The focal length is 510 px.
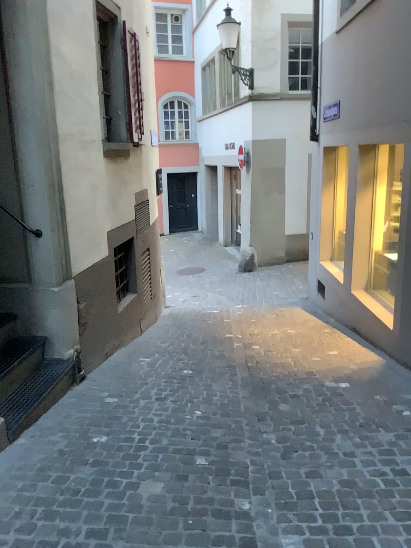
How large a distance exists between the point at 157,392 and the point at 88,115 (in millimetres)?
2446

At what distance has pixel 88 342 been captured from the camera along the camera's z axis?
4672 millimetres

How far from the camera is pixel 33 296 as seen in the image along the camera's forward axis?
12.7 feet

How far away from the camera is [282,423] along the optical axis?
339 cm

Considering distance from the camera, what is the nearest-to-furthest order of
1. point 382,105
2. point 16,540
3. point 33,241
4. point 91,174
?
point 16,540, point 33,241, point 91,174, point 382,105

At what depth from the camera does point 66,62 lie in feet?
12.9

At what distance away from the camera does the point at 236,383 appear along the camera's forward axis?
4.31 meters

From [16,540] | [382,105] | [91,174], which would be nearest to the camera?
[16,540]

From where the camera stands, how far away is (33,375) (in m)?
3.63

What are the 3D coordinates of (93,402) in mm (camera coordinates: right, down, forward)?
(-813, 928, 3669)

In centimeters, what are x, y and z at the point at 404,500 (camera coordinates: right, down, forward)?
(94, 107, 239)

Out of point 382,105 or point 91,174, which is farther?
point 382,105

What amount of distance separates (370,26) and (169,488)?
456cm

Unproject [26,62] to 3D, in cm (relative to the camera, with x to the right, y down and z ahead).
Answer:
(-124, -146, 352)

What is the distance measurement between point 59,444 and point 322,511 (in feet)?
4.98

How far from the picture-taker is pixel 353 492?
2.48 meters

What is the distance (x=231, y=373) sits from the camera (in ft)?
15.1

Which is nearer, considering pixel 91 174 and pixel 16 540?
pixel 16 540

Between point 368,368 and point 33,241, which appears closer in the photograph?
point 33,241

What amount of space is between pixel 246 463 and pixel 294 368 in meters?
1.99

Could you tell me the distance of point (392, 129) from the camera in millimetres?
4663

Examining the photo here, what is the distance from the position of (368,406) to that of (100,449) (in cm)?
189

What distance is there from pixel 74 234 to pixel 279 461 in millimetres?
2381
